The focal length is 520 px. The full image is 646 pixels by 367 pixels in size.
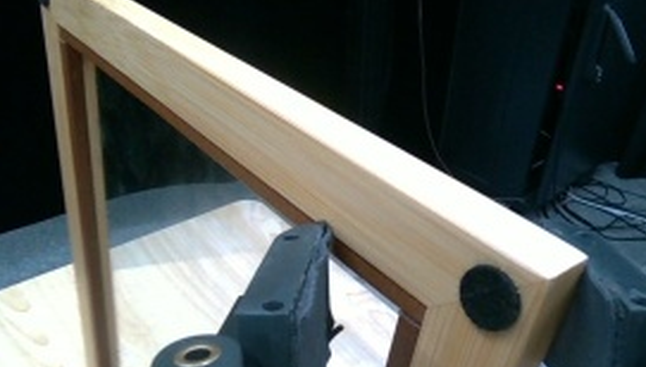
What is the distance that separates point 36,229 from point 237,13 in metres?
0.83

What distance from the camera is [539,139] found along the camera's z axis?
150.6 centimetres

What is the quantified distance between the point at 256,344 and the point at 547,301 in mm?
43

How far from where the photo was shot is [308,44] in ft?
5.07

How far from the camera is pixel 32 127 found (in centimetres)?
143.4

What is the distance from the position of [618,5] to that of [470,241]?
4.998 feet

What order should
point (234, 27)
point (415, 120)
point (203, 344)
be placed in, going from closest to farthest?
point (203, 344) → point (234, 27) → point (415, 120)

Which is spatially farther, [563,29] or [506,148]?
[506,148]

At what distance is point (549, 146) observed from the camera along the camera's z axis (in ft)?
5.01

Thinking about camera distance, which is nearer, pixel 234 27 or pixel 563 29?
pixel 563 29

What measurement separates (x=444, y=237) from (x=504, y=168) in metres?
1.56

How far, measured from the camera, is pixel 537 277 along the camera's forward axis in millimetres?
73

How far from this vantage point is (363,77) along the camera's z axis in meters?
1.47

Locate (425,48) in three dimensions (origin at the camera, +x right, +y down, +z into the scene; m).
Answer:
(0.288, -0.370, 1.437)

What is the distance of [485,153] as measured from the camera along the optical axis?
5.091 feet

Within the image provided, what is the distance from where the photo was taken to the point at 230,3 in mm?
1410

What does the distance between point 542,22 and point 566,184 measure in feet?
2.11

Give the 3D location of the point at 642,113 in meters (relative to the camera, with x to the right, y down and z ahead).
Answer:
(1.161, -0.259, 1.771)

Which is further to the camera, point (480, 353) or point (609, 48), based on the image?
point (609, 48)

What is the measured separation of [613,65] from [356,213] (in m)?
1.50

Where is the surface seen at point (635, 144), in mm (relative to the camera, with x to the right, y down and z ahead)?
(1171, -151, 1823)

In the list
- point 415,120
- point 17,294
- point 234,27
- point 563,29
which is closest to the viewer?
point 17,294

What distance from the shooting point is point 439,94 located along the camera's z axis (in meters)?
1.50
